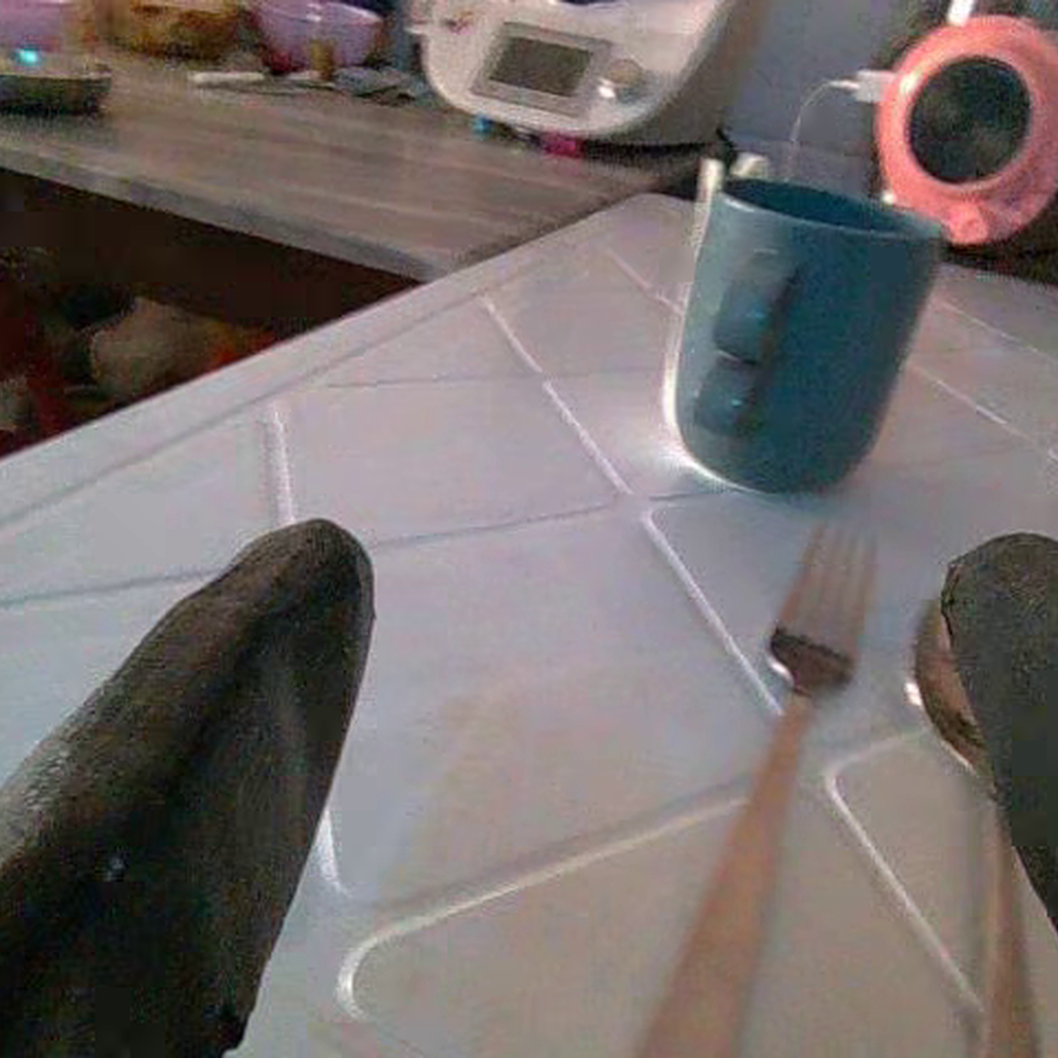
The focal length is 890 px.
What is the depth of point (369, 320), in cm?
37.4
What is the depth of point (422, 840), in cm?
15.2
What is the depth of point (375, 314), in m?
0.383
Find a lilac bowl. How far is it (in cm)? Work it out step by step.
Location: (283, 34)
Opposite edges: (263, 36), (375, 36)
Size in the image = 375 - 263 = 112 px
Physical size ≈ 12.2 cm
Distance from the camera = focal length * physical size / size in the image = 890 * 12.2 / 112 = 96.9 cm
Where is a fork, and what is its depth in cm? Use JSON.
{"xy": [699, 1023], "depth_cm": 13.1}
